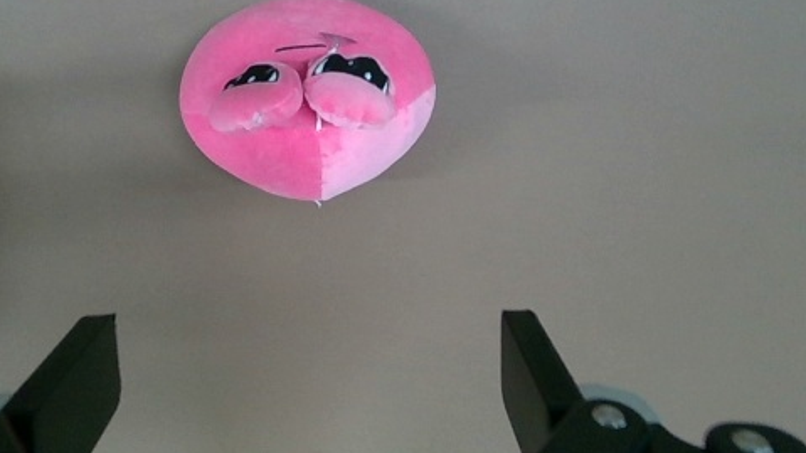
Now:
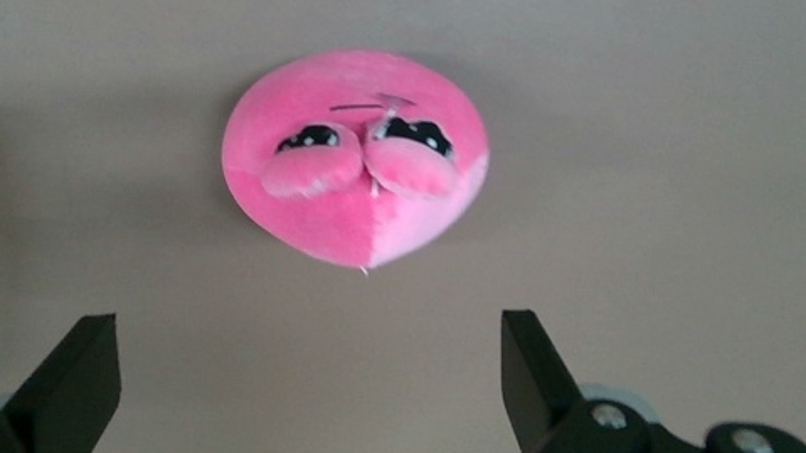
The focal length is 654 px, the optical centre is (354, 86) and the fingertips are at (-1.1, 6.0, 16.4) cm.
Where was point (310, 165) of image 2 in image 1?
[251, 100]
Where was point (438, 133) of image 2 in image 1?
[375, 67]
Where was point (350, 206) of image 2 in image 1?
[297, 140]
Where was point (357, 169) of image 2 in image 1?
[297, 103]
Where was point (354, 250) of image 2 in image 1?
[305, 183]
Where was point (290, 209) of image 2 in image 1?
[242, 147]
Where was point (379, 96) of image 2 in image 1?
[322, 36]
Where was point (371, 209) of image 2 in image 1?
[316, 143]
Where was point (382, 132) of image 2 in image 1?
[321, 67]
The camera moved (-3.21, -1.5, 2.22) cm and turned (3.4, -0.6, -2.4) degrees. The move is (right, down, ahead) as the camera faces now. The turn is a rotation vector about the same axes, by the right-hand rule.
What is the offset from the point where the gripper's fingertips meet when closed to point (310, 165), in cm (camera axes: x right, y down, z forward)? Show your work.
In image 1: (251, 100)
Lens distortion: small
Without the rotation = (251, 100) rotated by (-3.4, 0.6, 2.4) degrees = (256, 135)
Parallax in x = 256 - 310 = -54 px
Pixels from centre = 256 - 354 = -98 px
Depth = (focal length · move right - pixels from centre · move ahead) / parallax = (654 · (-3.21) - (-98) · 2.22) / (-54) = (-2099.34 - (-217.56)) / (-54) = -1881.78 / (-54) = 34.8 cm
Right of the camera = (x - centre x) · depth / focal length = (310 - 354) · 34.8 / 654 = -2.3 cm
Down from the camera = (y - centre y) · depth / focal length = (165 - 86) · 34.8 / 654 = 4.2 cm
From the fingertips = (right, down, depth) - fingertips = (-2.3, 4.2, 34.8) - (-1.1, 6.0, 16.4) = (-1.2, -1.8, 18.4) cm
Between the fingers? no
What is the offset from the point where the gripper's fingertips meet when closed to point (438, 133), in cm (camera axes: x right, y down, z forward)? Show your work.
In image 1: (375, 67)
Lens distortion: small
Without the rotation = (375, 67) rotated by (-3.4, 0.6, 2.4) degrees = (382, 107)
Parallax in x = 382 - 438 = -56 px
Pixels from centre = 382 - 354 = 28 px
Depth = (focal length · move right - pixels from centre · move ahead) / parallax = (654 · (-3.21) - 28 · 2.22) / (-56) = (-2099.34 - 62.16) / (-56) = -2161.5 / (-56) = 38.6 cm
Right of the camera = (x - centre x) · depth / focal length = (438 - 354) · 38.6 / 654 = 5.0 cm
Down from the camera = (y - centre y) · depth / focal length = (133 - 86) · 38.6 / 654 = 2.8 cm
From the fingertips = (right, down, depth) - fingertips = (5.0, 2.8, 38.6) - (-1.1, 6.0, 16.4) = (6.1, -3.2, 22.2) cm
Between the fingers? no
